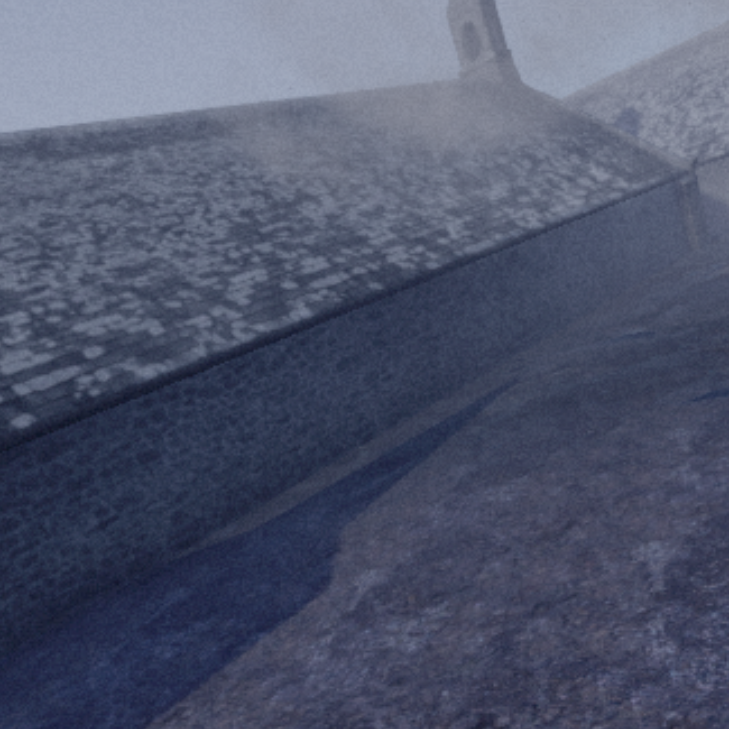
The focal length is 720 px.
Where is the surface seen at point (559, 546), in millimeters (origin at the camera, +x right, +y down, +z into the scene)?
(2130, 1997, 7593)

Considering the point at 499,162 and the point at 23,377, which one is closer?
the point at 23,377

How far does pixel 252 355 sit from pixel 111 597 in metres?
5.01

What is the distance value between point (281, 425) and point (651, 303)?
1154 centimetres

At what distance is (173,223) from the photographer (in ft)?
54.1

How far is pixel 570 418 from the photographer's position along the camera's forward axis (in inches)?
473

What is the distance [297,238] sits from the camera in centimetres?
1697

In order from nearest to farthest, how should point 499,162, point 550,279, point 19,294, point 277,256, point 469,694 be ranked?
point 469,694 < point 19,294 < point 277,256 < point 550,279 < point 499,162

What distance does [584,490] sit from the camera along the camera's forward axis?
8.85 metres

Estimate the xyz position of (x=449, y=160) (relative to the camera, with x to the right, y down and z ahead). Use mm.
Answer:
(2670, -6191, 22916)

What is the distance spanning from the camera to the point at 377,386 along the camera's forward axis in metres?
15.8

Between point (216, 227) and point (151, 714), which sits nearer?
point (151, 714)

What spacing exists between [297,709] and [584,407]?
7.97m

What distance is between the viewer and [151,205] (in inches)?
668

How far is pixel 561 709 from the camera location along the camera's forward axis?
5025 millimetres

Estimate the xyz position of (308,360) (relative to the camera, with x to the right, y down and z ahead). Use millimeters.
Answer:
(-1112, -28, 14573)

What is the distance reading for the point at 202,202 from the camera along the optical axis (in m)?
17.5

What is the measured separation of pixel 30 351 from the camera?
11996 mm

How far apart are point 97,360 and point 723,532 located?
9.77 metres

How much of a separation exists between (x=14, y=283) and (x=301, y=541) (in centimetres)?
737

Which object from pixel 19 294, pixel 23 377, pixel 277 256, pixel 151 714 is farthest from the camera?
pixel 277 256

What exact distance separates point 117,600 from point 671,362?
1049 cm

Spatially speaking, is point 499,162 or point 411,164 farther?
point 499,162
